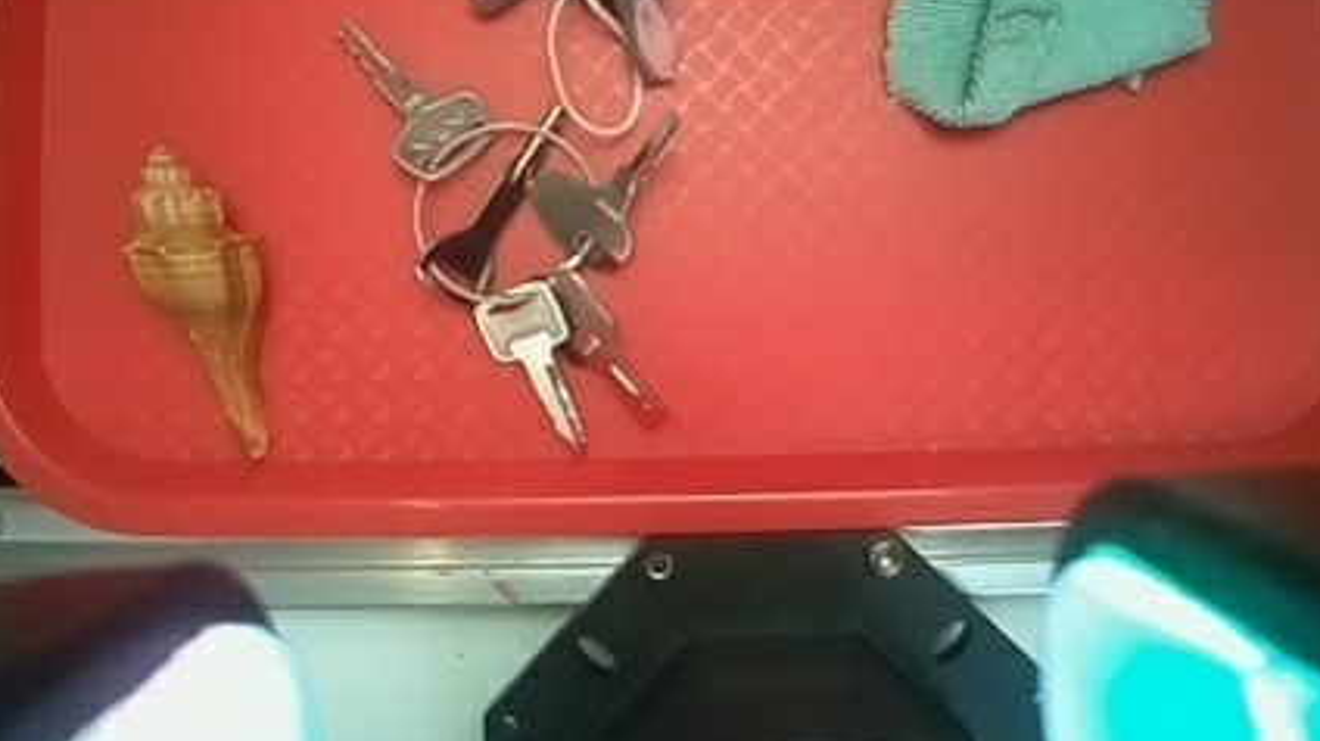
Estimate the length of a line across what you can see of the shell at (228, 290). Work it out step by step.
Actual size ≈ 2.7 cm
Opposite edges: (178, 322), (262, 269)
Size in the image = √((262 - 178)² + (322 - 269)²) = 99 px
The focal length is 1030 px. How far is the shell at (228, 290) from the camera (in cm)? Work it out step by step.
Distance = focal length · actual size / size in the image = 1030 · 2.7 / 99 = 28.1 cm
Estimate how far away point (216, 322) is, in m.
0.28
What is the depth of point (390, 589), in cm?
28.7
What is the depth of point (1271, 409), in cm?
28.4
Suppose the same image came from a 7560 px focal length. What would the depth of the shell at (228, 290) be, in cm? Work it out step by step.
Distance = focal length · actual size / size in the image = 7560 · 2.7 / 99 = 206.2 cm
